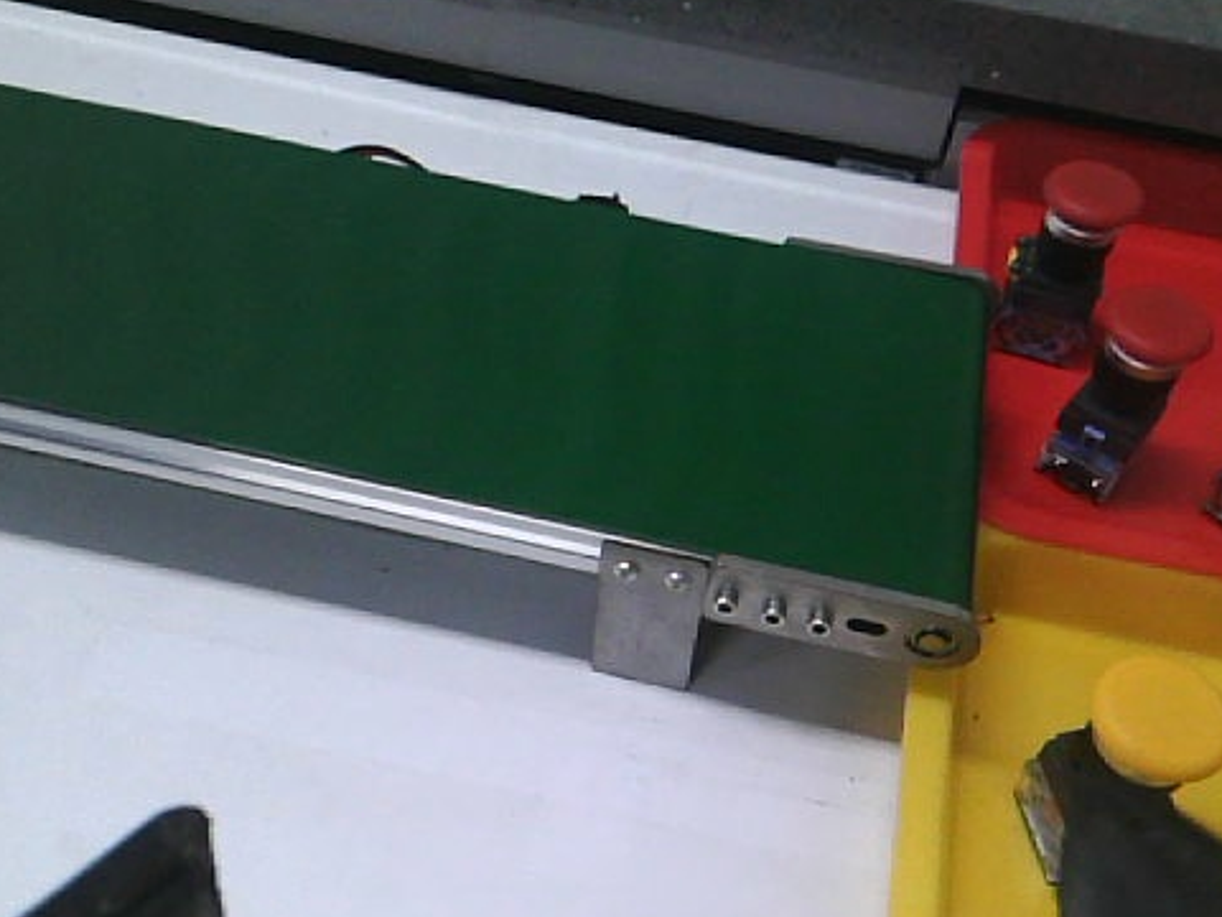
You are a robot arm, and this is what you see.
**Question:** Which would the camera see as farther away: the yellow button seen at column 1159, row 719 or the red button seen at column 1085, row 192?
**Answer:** The red button.

